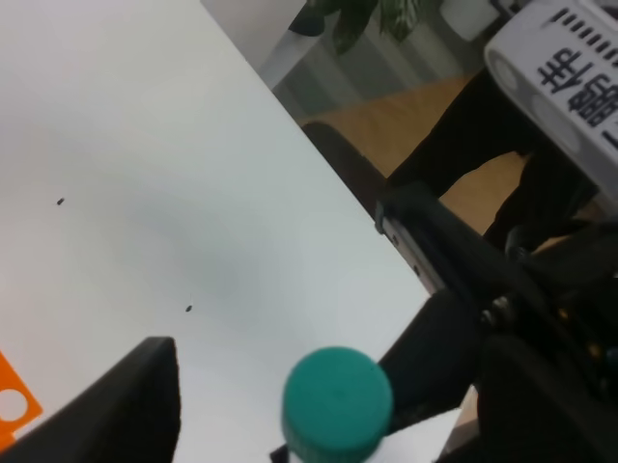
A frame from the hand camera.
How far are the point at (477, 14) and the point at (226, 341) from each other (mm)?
3628 mm
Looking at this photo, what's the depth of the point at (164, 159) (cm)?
53.4 cm
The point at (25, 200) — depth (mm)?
421 mm
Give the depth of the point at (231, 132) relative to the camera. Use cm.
62.3 cm
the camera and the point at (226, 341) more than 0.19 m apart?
yes
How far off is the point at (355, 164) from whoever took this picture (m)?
1.229 m
